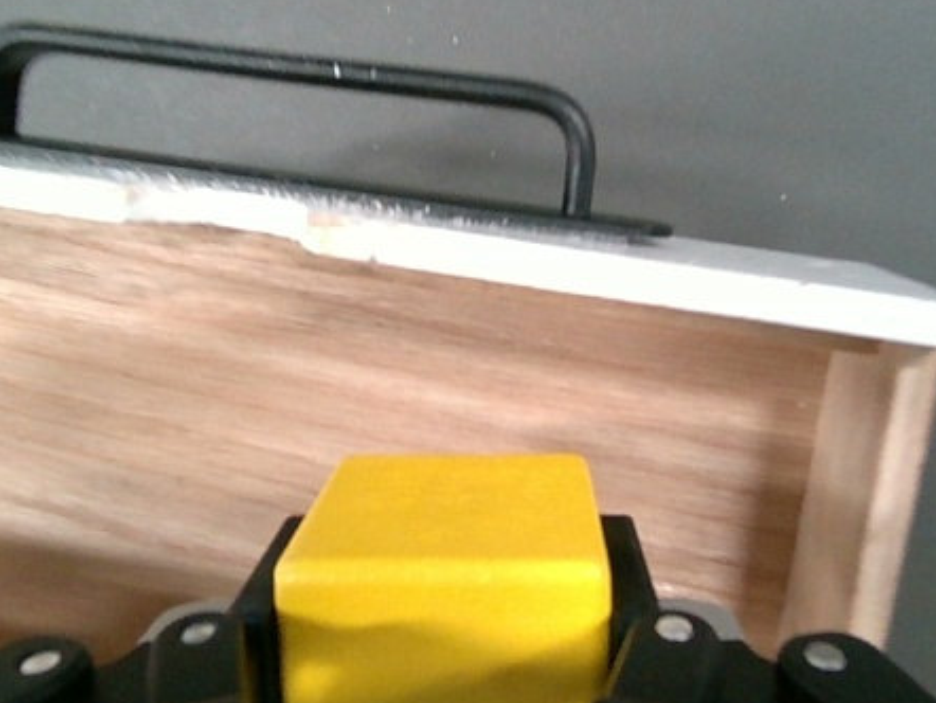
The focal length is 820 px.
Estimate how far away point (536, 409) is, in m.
0.25
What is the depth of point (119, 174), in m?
0.19
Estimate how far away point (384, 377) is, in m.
0.26
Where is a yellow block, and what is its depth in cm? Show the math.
Pixel: (443, 583)
Edge pixels: (280, 620), (606, 620)
Apparent size = 606 − 280 = 326 px
Actual size ≈ 4.6 cm
Depth = focal length × actual size ÷ apparent size = 820 × 4.6 ÷ 326 = 11.6 cm
